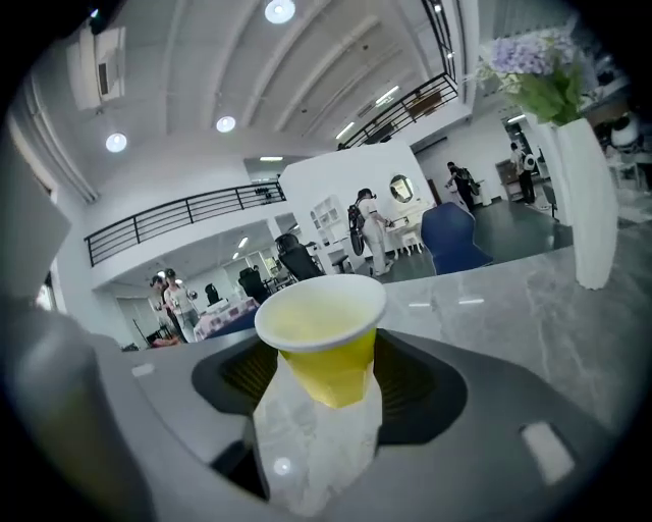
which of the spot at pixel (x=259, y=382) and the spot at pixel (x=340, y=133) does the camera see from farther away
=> the spot at pixel (x=340, y=133)
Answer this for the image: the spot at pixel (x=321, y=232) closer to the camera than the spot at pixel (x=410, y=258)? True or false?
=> false
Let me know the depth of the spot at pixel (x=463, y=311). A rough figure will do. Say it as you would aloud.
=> twenty centimetres
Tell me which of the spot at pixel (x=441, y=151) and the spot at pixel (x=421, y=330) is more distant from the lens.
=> the spot at pixel (x=441, y=151)
